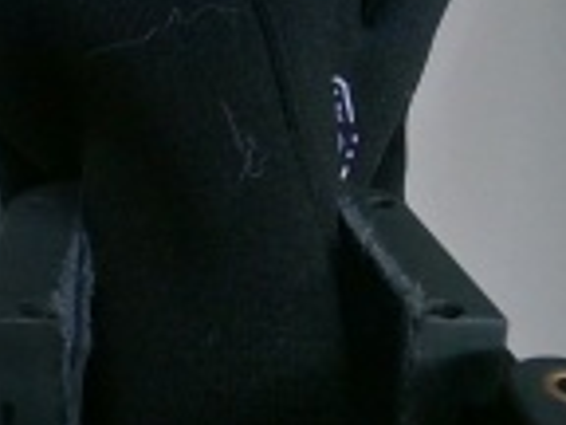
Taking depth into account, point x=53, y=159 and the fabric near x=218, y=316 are 3 cm apart.
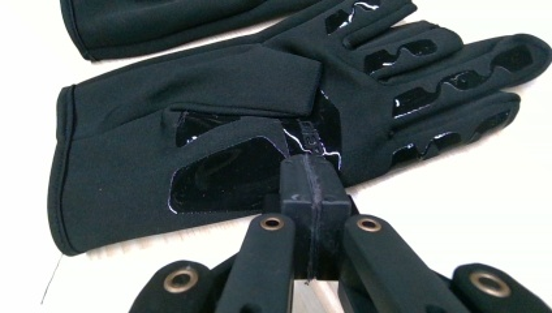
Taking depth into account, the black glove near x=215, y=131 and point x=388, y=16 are 11 cm apart.
